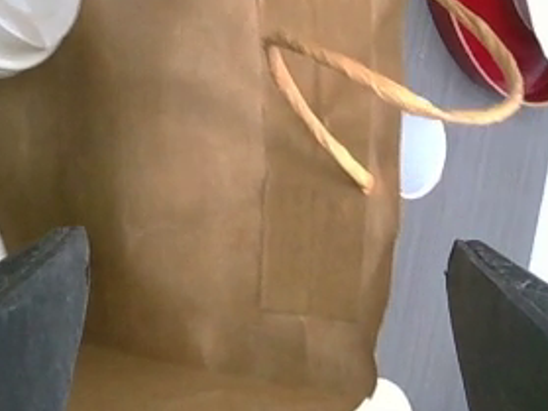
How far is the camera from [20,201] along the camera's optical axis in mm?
325

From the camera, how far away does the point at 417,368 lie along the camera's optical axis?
26.26 inches

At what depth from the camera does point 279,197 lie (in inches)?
10.07

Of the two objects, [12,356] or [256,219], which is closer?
[12,356]

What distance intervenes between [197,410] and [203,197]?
72 mm

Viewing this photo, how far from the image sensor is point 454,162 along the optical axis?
2.231ft

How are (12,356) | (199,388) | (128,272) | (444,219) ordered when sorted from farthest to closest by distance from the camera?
(444,219)
(128,272)
(199,388)
(12,356)

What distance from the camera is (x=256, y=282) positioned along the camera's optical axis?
0.858ft

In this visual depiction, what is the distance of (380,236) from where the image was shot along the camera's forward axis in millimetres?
234

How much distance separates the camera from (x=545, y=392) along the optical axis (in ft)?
0.319

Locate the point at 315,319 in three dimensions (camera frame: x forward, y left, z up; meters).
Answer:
(0.247, -0.013, -0.036)

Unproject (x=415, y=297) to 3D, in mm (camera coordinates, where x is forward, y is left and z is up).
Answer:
(658, -120, -78)

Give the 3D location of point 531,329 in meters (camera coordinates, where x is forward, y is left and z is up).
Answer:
(0.101, -0.034, -0.016)

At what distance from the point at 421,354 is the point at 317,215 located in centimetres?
45.4

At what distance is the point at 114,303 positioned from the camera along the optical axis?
0.966ft

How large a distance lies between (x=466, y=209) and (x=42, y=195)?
464 mm

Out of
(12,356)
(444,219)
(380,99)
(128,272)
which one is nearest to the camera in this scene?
(12,356)

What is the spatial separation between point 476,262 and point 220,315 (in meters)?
0.152

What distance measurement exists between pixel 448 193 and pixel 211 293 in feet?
1.460

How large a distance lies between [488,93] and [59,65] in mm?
494

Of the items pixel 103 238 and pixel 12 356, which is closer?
pixel 12 356

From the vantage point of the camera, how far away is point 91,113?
0.296 metres

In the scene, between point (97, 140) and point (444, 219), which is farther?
point (444, 219)
